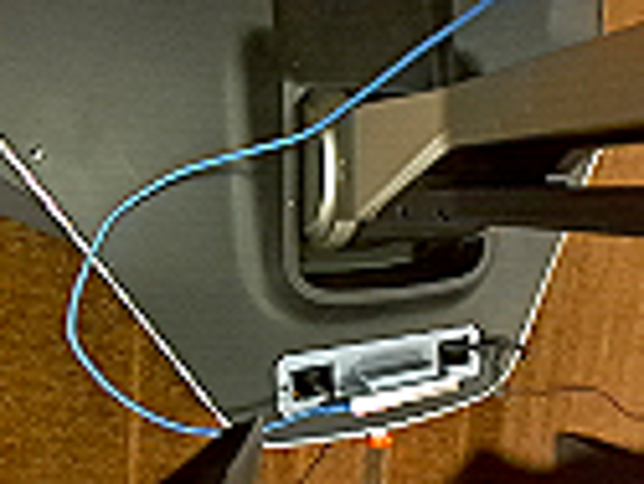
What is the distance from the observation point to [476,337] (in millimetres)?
483

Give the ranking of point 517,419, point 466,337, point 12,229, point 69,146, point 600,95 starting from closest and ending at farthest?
point 600,95
point 69,146
point 466,337
point 12,229
point 517,419

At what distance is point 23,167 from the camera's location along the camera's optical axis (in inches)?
12.77

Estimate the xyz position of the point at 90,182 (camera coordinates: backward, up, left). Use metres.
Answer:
(-0.339, 0.043, 0.167)

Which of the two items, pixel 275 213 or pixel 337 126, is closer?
pixel 337 126

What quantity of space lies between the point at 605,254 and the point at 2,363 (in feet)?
3.954

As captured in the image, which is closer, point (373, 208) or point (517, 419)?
point (373, 208)

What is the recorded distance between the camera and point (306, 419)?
0.408 m

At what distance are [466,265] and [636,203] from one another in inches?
11.55

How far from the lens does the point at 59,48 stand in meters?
0.330

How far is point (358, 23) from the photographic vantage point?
0.449 metres

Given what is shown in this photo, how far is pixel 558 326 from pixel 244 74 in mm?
993

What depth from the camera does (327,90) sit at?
0.347 m

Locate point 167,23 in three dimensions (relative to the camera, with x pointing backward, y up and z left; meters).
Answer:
(-0.355, 0.166, 0.117)

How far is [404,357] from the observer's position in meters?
0.447

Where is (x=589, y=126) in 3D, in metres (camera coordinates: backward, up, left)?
(-0.172, 0.043, -0.099)

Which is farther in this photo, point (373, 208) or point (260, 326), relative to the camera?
point (260, 326)

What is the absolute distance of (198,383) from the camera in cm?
37.5

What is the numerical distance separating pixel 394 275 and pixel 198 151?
21.0cm

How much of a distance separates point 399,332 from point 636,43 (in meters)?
0.332

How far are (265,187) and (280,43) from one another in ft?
0.460

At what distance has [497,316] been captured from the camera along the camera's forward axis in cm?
49.6

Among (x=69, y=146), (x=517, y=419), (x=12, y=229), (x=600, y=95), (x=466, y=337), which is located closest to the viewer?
(x=600, y=95)
